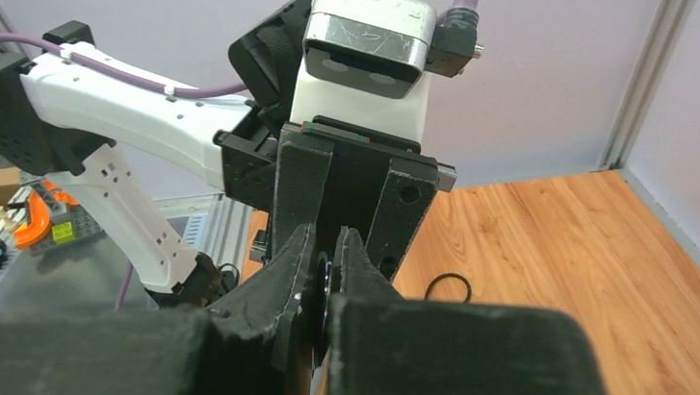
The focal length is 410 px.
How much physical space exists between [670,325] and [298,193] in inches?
24.85

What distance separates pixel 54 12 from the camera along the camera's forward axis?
596mm

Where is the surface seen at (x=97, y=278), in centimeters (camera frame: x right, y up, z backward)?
(-45.4, -14.6, -72.8)

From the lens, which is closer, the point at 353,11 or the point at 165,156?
the point at 353,11

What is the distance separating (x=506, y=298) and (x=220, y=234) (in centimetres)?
51.1

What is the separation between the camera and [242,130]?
0.301 m

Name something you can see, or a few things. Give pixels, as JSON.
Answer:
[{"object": "black ring", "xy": [446, 289]}]

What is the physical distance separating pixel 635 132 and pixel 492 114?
0.271 metres

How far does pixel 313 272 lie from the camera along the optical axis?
10.6 centimetres

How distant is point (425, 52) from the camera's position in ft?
0.447

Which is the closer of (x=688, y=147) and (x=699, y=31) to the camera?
(x=699, y=31)

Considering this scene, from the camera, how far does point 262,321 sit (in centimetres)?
6.8

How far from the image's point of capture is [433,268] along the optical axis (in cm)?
67.6

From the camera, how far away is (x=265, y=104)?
260 millimetres

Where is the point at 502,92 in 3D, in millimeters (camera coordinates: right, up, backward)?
(269, 186, -733)

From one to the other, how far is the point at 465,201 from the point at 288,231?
651mm

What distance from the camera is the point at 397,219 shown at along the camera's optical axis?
0.169m

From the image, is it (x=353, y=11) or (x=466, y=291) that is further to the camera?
(x=466, y=291)
